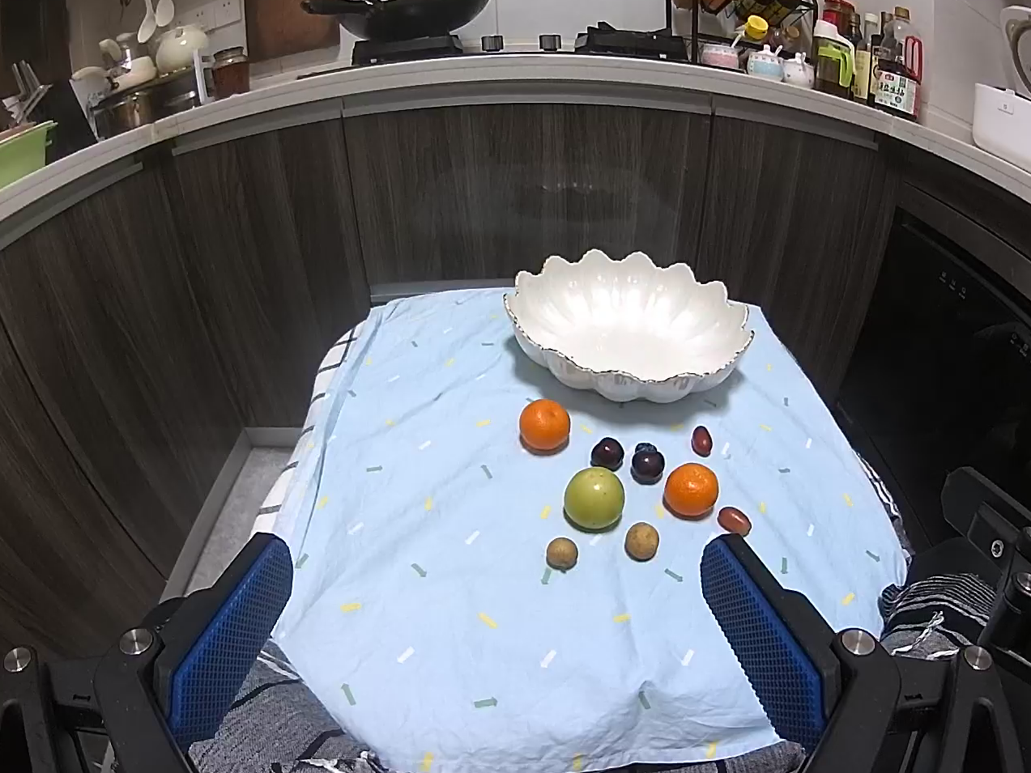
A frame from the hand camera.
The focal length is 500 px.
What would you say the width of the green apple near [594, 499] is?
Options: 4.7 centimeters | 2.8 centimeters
4.7 centimeters
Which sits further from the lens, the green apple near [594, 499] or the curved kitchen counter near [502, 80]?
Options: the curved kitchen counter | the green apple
the curved kitchen counter
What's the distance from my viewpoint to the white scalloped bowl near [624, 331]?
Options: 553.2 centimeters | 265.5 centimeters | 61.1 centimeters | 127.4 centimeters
61.1 centimeters
